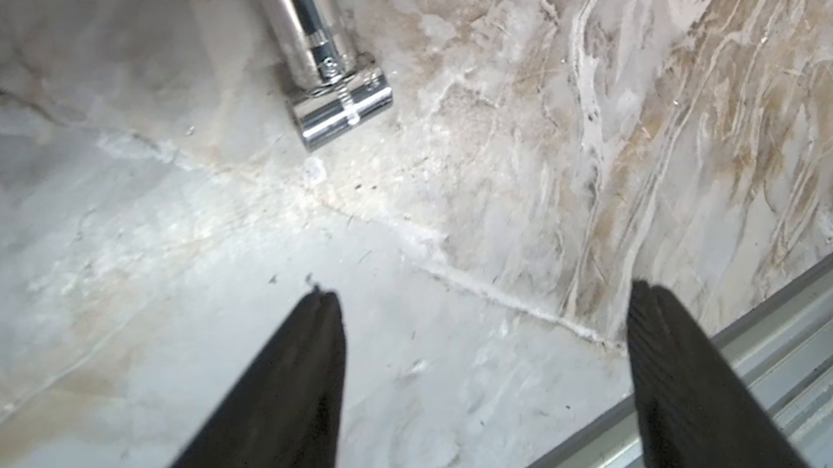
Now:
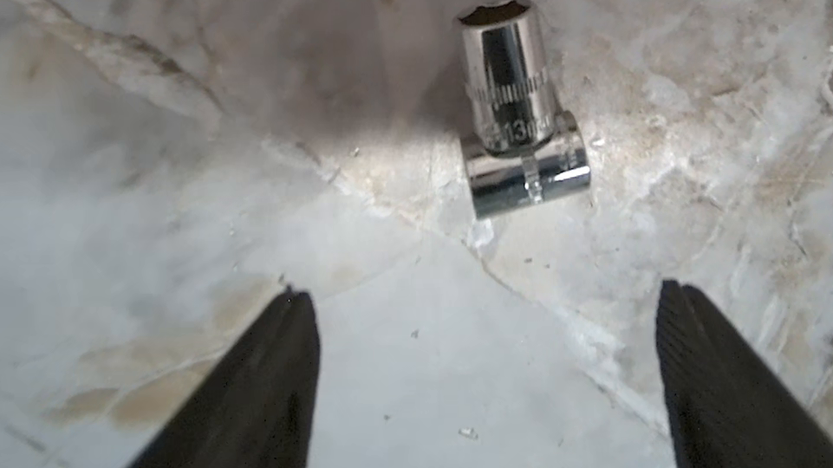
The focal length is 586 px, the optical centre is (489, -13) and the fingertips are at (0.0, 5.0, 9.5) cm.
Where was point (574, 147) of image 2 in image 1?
[376, 75]
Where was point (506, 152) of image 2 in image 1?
[323, 89]
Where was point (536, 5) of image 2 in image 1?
out of view
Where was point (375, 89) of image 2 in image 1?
[201, 71]
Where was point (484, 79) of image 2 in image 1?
[295, 32]
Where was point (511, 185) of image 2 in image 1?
[332, 114]
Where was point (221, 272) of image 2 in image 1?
[73, 279]
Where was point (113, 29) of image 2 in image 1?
out of view
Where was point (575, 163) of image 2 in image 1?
[380, 86]
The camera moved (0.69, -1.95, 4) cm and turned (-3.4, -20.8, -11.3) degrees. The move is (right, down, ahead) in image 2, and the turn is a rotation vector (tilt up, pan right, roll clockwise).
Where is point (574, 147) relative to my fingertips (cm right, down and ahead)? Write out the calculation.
In image 1: (376, 75)
Lens distortion: small
With the camera's turn undone = (376, 75) rotated by (3.4, 20.8, 11.3) degrees = (578, 37)
Shift in y = 37 - 147 = -110 px
Pixels from centre = 37 - (-13) = 50 px
Depth = (focal length * move down - pixels from centre * move ahead) / shift = (586 * (-1.95) - 50 * 4) / (-110) = (-1142.7 - 200) / (-110) = -1342.7 / (-110) = 12.2 cm
Right of the camera: about 1.8 cm
Down from the camera: about 3.1 cm
From the fingertips = (right, down, depth) - fingertips = (1.8, 3.1, 12.2) - (0.0, 5.0, 9.5) = (1.8, -1.9, 2.7) cm
Would closing now pinch that exact spot? no
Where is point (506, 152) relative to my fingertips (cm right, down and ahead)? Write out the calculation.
In image 1: (323, 89)
Lens distortion: small
With the camera's turn undone = (323, 89) rotated by (3.4, 20.8, 11.3) degrees = (527, 38)
Shift in y = 38 - 152 = -114 px
Pixels from centre = 38 - (-13) = 51 px
Depth = (focal length * move down - pixels from centre * move ahead) / shift = (586 * (-1.95) - 51 * 4) / (-114) = (-1142.7 - 204) / (-114) = -1346.7 / (-114) = 11.8 cm
Right of the camera: about 0.3 cm
Down from the camera: about 3.1 cm
From the fingertips = (right, down, depth) - fingertips = (0.3, 3.1, 11.8) - (0.0, 5.0, 9.5) = (0.3, -1.9, 2.3) cm
Would closing now pinch that exact spot? no
